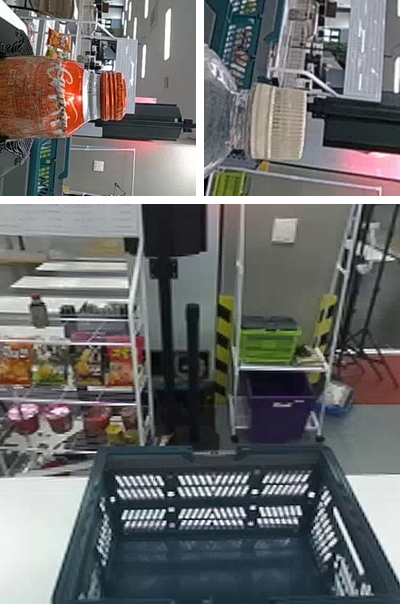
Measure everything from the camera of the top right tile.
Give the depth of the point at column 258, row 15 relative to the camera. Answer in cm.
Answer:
63.2 centimeters
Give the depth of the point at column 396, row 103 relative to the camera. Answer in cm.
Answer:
165.8 centimeters
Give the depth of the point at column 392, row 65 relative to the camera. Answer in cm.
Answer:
740.7 centimeters
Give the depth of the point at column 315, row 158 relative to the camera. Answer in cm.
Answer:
232.6 centimeters
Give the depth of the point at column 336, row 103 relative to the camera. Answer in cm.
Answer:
160.4 centimeters
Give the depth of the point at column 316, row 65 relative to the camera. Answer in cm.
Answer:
1034.9 centimeters
